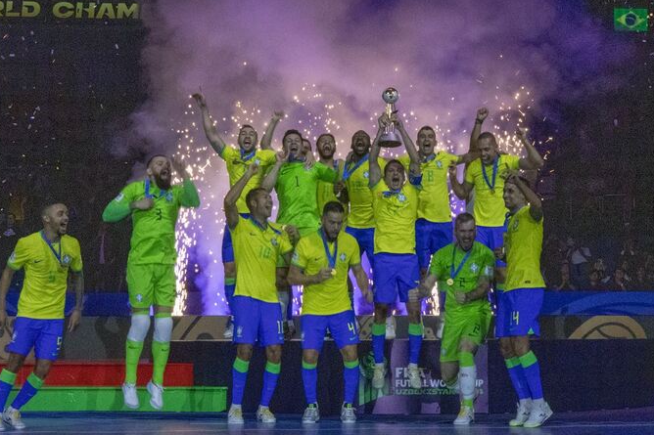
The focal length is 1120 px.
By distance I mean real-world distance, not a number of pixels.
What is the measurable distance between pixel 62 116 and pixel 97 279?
5.97 m

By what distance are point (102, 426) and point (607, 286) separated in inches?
456

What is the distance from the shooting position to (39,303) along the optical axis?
10.6 metres

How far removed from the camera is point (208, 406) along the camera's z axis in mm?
11946

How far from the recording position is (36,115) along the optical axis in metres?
24.7

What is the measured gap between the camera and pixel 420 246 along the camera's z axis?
40.2ft

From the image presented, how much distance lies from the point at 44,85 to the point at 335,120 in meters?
6.98

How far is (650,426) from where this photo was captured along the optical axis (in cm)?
1016

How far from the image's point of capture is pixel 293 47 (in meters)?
23.4

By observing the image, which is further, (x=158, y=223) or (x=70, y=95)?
(x=70, y=95)

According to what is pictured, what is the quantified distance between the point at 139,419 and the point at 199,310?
1023cm

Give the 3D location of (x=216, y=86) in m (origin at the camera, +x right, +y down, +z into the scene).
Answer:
(-2.26, -2.70, 23.13)

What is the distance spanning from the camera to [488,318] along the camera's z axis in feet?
36.0

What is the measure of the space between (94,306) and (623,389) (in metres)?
8.93

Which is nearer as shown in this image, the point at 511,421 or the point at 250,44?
the point at 511,421

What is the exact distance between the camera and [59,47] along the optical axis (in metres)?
25.9

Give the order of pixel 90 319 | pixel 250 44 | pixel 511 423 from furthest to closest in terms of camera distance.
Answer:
pixel 250 44 → pixel 90 319 → pixel 511 423

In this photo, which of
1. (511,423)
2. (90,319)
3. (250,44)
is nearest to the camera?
(511,423)

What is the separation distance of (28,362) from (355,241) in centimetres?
531

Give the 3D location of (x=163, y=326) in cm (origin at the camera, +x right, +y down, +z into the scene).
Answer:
(-162, 108, 1124)

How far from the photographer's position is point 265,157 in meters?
12.0

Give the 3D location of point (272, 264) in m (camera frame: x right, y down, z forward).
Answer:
(-0.52, 0.45, 10.90)

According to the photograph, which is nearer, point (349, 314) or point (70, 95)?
point (349, 314)
